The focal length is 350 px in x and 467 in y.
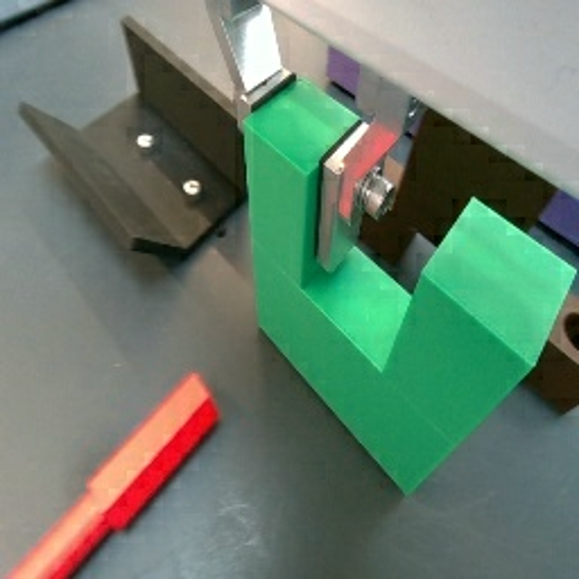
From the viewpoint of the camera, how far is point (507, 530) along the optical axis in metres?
0.163

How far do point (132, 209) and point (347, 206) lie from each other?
0.139 metres

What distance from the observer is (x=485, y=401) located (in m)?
0.103

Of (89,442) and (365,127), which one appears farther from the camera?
(89,442)

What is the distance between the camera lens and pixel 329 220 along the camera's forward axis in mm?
128

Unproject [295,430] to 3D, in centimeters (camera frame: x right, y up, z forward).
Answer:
(0.6, -5.4, 17.9)

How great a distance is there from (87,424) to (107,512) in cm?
4.5

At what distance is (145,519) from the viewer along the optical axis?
15.9 cm

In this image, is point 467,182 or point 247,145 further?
point 467,182

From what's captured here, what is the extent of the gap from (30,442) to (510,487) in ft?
0.772

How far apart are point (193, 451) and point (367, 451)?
86 millimetres

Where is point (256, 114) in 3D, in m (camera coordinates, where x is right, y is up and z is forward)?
(-0.010, 0.048, 0.128)

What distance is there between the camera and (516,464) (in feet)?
0.576

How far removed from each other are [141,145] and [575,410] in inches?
11.37

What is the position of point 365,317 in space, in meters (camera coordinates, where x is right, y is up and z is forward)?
(0.034, -0.009, 0.147)

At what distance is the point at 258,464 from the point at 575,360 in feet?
0.514

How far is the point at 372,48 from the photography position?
0.074 metres

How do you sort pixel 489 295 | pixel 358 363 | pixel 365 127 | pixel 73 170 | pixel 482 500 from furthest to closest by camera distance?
pixel 73 170
pixel 482 500
pixel 358 363
pixel 365 127
pixel 489 295

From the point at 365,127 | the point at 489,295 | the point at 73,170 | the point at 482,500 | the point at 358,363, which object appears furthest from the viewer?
the point at 73,170

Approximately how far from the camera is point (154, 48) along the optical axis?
0.749ft

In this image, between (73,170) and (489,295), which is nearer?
(489,295)

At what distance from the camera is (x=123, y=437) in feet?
0.570

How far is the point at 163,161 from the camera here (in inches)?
9.68
